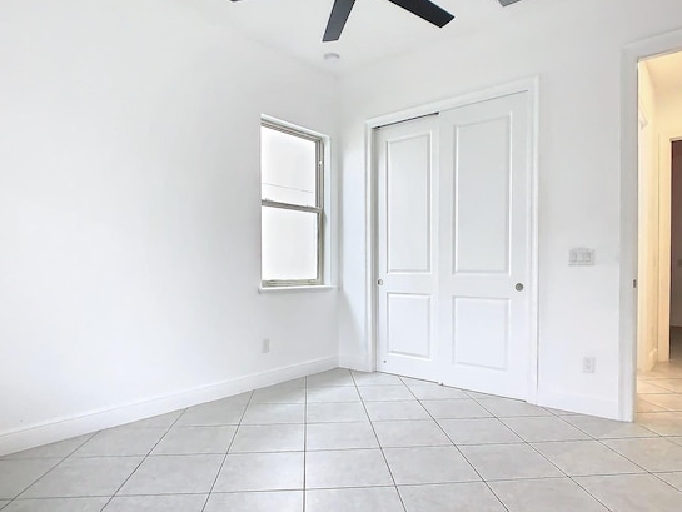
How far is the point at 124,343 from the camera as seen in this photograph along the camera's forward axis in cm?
266

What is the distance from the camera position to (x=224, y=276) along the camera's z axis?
322 centimetres

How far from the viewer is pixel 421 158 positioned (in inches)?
149

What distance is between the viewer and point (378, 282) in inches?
159

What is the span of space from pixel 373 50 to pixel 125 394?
3272mm

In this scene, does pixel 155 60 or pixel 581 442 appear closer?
pixel 581 442

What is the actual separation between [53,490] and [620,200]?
11.4ft

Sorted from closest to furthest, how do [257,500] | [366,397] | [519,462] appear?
[257,500] < [519,462] < [366,397]

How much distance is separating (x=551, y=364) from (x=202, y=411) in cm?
247

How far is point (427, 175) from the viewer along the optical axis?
12.3 feet

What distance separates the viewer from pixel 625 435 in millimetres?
2452

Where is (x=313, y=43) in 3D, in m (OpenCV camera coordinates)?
(-0.23, -1.74, 3.55)

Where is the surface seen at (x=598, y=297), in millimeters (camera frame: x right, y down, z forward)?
(1695, 275, 2795)

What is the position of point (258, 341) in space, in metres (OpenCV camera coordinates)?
(-0.68, 0.70, 3.46)

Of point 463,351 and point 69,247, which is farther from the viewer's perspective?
point 463,351

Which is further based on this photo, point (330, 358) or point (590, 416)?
point (330, 358)

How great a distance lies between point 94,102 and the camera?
8.44ft

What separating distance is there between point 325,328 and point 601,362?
2.26m

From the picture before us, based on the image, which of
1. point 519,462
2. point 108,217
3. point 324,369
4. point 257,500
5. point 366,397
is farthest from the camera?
point 324,369

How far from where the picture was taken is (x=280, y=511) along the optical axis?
1.66 meters

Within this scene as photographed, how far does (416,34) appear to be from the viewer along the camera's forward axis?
343cm

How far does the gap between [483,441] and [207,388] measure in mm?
1939

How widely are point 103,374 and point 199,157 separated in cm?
160
